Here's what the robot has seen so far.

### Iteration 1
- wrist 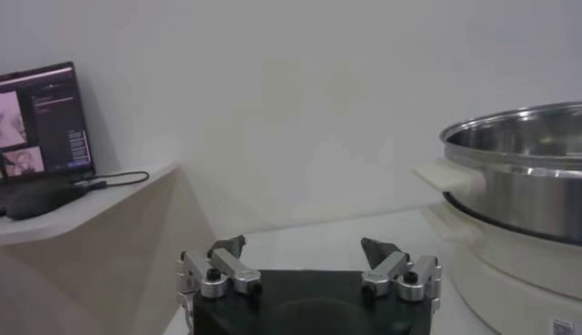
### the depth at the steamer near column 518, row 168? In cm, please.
about 26.1 cm

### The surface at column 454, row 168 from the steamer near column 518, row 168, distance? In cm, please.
about 7.1 cm

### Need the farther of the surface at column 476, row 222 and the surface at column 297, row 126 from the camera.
the surface at column 297, row 126


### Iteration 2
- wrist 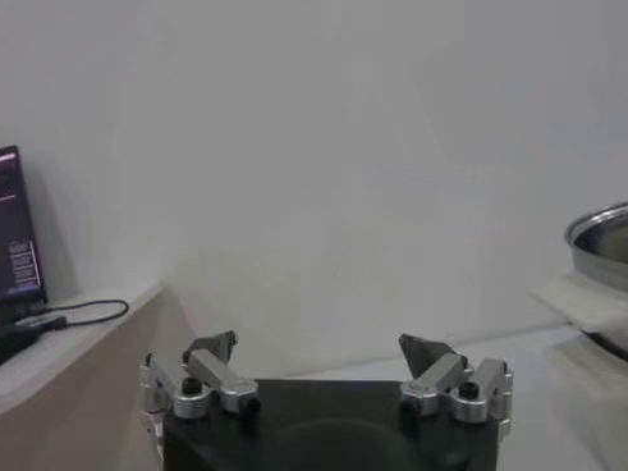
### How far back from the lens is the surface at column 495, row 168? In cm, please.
about 62.2 cm

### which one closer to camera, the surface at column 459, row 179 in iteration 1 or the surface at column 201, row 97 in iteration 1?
the surface at column 459, row 179 in iteration 1


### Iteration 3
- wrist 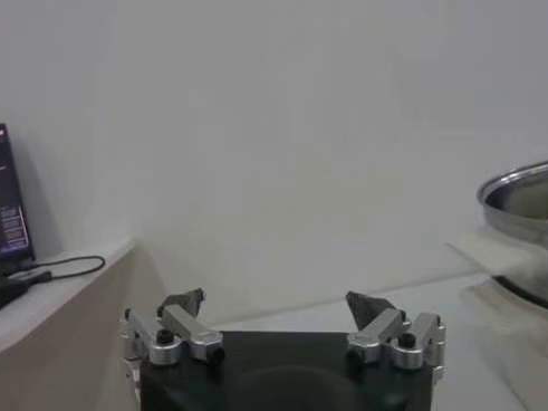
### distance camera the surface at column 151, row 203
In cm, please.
about 66.3 cm

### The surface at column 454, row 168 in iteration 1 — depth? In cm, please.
about 32.9 cm


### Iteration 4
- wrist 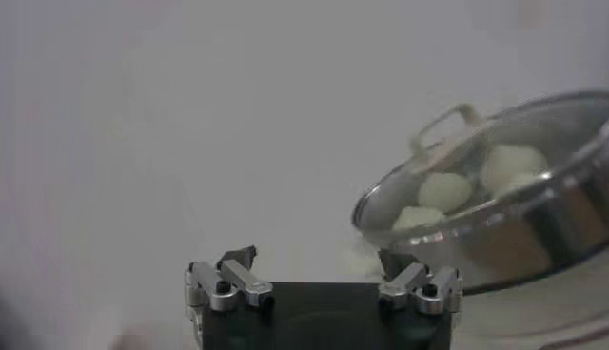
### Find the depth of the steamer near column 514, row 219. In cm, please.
about 24.0 cm

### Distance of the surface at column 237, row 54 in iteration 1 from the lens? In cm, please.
about 63.1 cm

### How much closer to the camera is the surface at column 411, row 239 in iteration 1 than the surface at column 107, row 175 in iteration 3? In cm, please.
9.2 cm

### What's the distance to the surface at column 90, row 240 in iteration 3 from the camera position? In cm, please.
about 67.9 cm

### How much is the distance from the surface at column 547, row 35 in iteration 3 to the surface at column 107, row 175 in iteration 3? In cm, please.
about 76.6 cm

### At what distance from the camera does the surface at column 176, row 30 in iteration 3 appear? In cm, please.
about 60.6 cm

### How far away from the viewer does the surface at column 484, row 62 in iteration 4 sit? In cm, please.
about 68.2 cm

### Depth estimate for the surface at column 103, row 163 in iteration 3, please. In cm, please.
about 65.2 cm

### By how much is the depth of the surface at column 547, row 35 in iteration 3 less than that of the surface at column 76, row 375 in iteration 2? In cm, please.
12.6 cm

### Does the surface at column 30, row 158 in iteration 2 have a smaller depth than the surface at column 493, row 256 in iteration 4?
no

